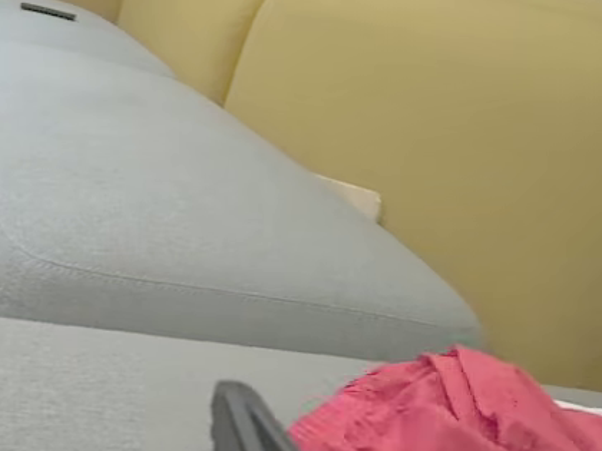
What is the distance between the grey seat at [128, 202] and the spot at [479, 129], measured point to point? Round it.

Approximately 0.49 meters.

What is the distance between the spot at [307, 229] and the spot at [161, 324], measured point to point? Round it.

Approximately 0.24 meters.

What is the distance between the spot at [403, 202] and the spot at [354, 299], measured point to point? Round it.

Approximately 0.37 meters.

What is the distance between the spot at [519, 430] and the spot at [370, 239], measured point to point? Round it.

Approximately 0.57 meters.

